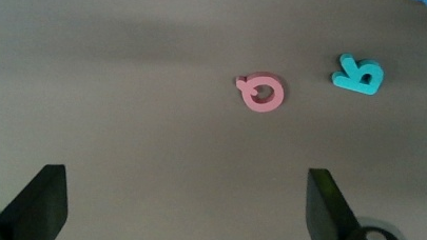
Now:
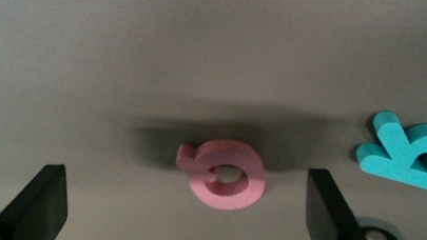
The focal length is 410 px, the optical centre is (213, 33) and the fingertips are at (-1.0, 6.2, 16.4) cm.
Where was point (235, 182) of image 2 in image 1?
[267, 95]
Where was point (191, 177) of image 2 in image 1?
[243, 92]
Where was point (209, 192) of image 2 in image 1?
[252, 101]
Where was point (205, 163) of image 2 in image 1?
[251, 85]
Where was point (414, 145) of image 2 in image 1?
[360, 69]
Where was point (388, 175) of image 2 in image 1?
[348, 86]
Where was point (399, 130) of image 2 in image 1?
[352, 61]
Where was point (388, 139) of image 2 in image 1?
[347, 67]
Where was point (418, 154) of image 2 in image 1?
[362, 74]
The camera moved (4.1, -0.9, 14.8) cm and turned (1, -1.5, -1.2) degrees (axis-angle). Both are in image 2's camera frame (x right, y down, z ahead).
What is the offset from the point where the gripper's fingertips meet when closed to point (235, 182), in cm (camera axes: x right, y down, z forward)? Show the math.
Same point in image 1: (267, 95)
Lens distortion: small
With the camera's turn undone = (267, 95) rotated by (-1, 1.5, 1.2) degrees = (277, 104)
Shift in y = 104 - 182 = -78 px
Pixels from centre = 104 - 33 = 71 px
Depth = (focal length * move down - pixels from centre * move ahead) / shift = (410 * (-0.9) - 71 * 14.8) / (-78) = (-369 - 1050.8) / (-78) = -1419.8 / (-78) = 18.2 cm
Right of the camera = (x - centre x) * depth / focal length = (235 - 213) * 18.2 / 410 = 1.0 cm
Down from the camera = (y - centre y) * depth / focal length = (182 - 33) * 18.2 / 410 = 6.6 cm
Offset = (right, down, depth) - fingertips = (1.0, 6.6, 18.2) - (-1.0, 6.2, 16.4) = (2.0, 0.4, 1.8) cm
Between the fingers? no
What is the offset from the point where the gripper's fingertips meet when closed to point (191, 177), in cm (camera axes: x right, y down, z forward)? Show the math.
Same point in image 1: (243, 92)
Lens distortion: small
With the camera's turn undone = (243, 92) rotated by (-1, 1.5, 1.2) degrees = (253, 100)
Shift in y = 100 - 177 = -77 px
Pixels from centre = 100 - 33 = 67 px
Depth = (focal length * move down - pixels from centre * move ahead) / shift = (410 * (-0.9) - 67 * 14.8) / (-77) = (-369 - 991.6) / (-77) = -1360.6 / (-77) = 17.7 cm
Right of the camera = (x - centre x) * depth / focal length = (191 - 213) * 17.7 / 410 = -0.9 cm
Down from the camera = (y - centre y) * depth / focal length = (177 - 33) * 17.7 / 410 = 6.2 cm
Offset = (right, down, depth) - fingertips = (-0.9, 6.2, 17.7) - (-1.0, 6.2, 16.4) = (0.1, 0.0, 1.3) cm
Between the fingers? maybe
